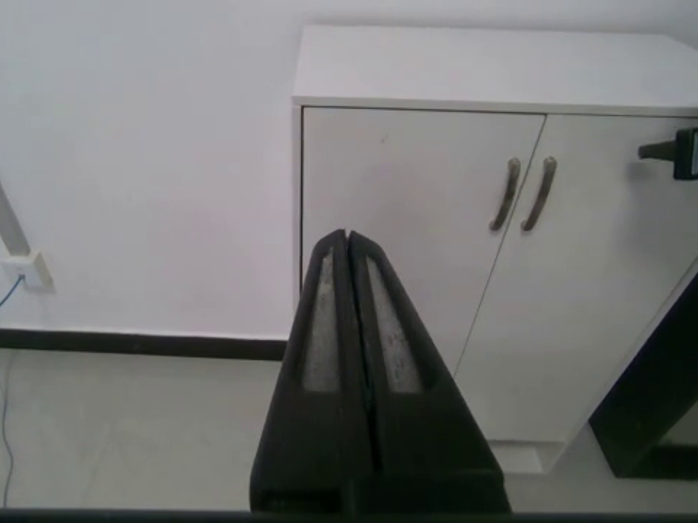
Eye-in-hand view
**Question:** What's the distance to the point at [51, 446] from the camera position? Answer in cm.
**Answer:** 102.8 centimetres

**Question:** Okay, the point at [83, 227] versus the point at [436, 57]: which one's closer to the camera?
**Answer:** The point at [436, 57]

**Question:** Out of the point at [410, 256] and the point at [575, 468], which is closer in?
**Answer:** The point at [410, 256]

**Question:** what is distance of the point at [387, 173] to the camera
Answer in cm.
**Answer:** 55.8 centimetres

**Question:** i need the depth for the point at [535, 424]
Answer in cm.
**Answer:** 94.4 centimetres

